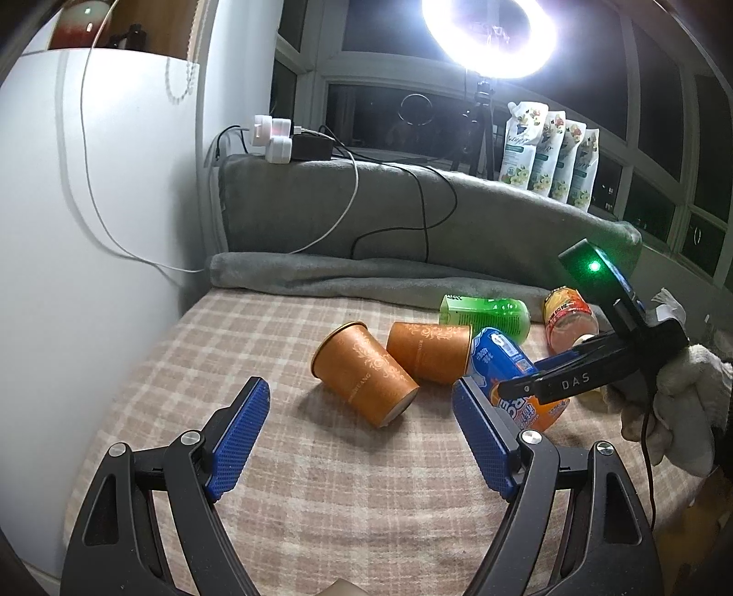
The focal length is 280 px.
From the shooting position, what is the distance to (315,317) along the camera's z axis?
38.0 cm

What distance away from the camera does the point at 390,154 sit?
105.8 cm

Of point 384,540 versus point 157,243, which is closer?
point 384,540

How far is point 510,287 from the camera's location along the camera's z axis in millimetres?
413

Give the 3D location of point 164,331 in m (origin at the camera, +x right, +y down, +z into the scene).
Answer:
(-0.315, 0.042, 0.368)

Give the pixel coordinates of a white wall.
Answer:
(92,274)

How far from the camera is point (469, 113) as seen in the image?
1.255 ft

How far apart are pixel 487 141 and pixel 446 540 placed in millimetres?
552

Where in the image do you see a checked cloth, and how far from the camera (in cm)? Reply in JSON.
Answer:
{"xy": [320, 458], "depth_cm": 20.8}

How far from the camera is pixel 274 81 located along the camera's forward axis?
2.240 ft

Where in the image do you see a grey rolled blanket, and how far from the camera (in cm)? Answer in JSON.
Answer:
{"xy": [366, 279], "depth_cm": 42.2}

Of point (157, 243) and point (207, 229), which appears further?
point (207, 229)

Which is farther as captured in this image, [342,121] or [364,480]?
[342,121]

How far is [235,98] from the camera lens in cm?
41.6

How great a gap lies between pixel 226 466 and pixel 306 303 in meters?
0.341

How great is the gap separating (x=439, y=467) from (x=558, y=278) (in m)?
0.417

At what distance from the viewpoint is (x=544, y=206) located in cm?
37.4

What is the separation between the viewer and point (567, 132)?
446 mm

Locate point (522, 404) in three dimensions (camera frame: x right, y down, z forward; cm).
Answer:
(14.4, 8.9, 21.2)

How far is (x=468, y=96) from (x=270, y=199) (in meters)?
0.420
